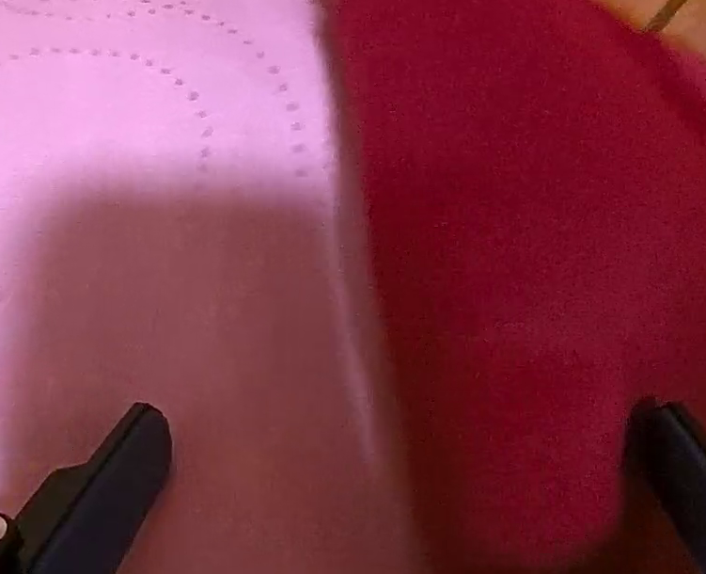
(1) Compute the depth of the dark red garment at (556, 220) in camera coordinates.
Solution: 13.0 cm
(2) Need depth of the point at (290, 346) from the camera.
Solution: 13.7 cm
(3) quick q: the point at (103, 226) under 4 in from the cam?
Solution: no
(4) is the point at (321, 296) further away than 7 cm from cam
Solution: yes
